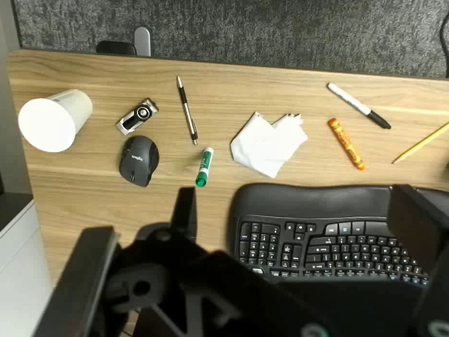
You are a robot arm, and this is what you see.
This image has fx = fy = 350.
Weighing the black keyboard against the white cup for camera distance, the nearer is the white cup.
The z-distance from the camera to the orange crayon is 643 millimetres.
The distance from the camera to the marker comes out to 625 millimetres.
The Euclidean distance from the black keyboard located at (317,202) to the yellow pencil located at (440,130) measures 250 millimetres.
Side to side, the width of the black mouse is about 71 millimetres.
